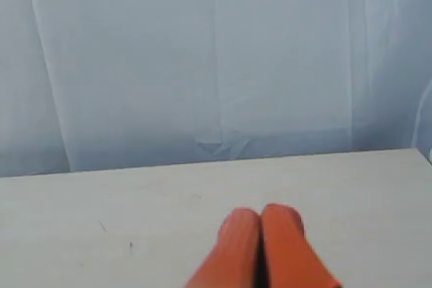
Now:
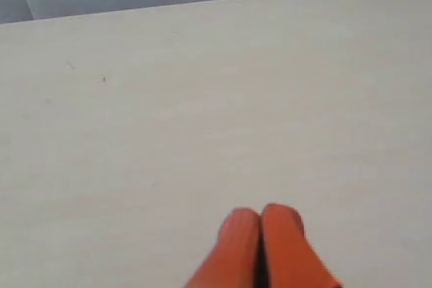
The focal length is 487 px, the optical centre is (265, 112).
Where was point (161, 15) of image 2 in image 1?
[183, 178]
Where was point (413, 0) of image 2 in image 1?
[404, 177]
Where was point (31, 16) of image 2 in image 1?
[69, 169]
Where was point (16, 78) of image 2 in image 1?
[56, 242]
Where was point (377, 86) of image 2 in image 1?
[370, 273]
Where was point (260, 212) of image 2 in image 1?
on the gripper
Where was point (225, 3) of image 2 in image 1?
[240, 168]
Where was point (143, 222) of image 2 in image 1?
out of view
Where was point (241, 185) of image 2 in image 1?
out of view
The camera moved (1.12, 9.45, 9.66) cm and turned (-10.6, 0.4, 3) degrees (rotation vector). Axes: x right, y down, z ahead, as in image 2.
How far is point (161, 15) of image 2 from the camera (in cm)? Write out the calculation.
Match in image 1: (183, 178)
Lens distortion: small
With the camera's turn undone = (183, 178) rotated by (10.6, -0.4, -3) degrees = (181, 92)
Disparity in y = 92 − 15 = 77 px
Pixels from centre = 92 − 112 = -20 px
Depth = (focal length × move down − pixels from centre × move ahead) / disparity = (487 × 9.45 − (-20) × 9.66) / 77 = (4602.15 − (-193.2)) / 77 = 4795.35 / 77 = 62.3 cm
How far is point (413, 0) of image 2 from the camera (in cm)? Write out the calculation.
Match in image 1: (404, 177)
Lens distortion: small
With the camera's turn undone = (404, 177) rotated by (10.6, -0.4, -3) degrees = (400, 79)
Disparity in y = 79 − 0 = 79 px
Pixels from centre = 79 − 112 = -33 px
Depth = (focal length × move down − pixels from centre × move ahead) / disparity = (487 × 9.45 − (-33) × 9.66) / 79 = (4602.15 − (-318.78)) / 79 = 4920.93 / 79 = 62.3 cm
